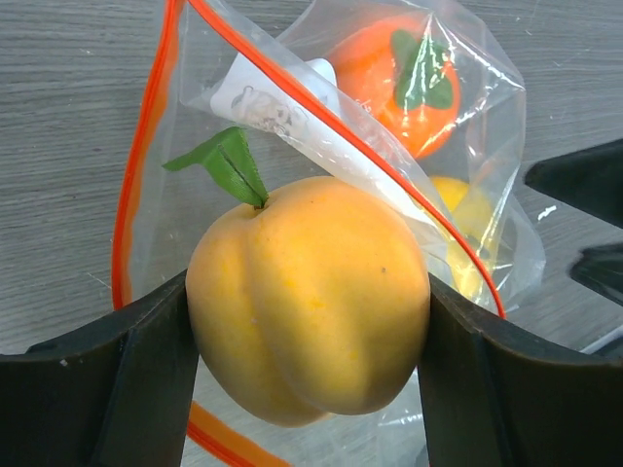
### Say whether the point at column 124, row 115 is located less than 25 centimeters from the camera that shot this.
yes

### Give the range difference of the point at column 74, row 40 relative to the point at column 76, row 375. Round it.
approx. 12 centimeters

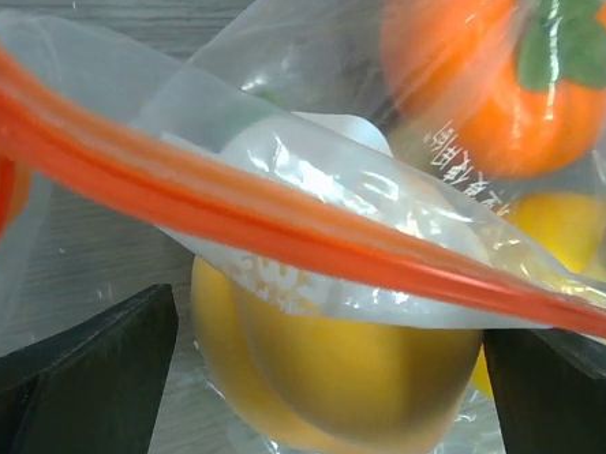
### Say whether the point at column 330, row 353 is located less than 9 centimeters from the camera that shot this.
no

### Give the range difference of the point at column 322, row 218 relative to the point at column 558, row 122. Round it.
approx. -7 centimeters

